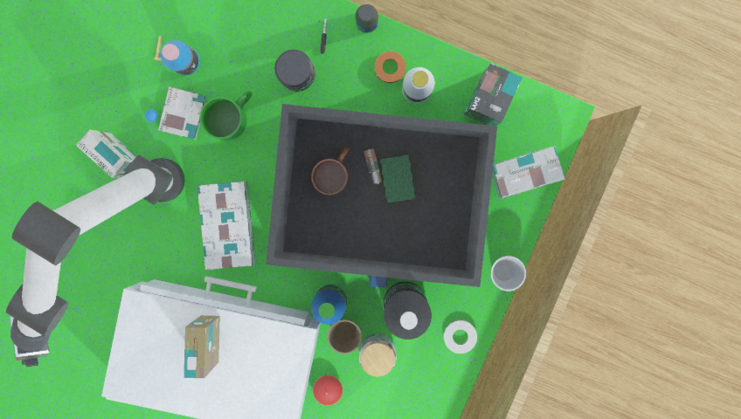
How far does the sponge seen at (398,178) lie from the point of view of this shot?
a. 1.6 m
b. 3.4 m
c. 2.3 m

c

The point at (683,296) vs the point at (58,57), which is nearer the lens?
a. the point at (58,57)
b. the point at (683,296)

a

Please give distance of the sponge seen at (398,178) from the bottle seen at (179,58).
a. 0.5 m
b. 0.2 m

a

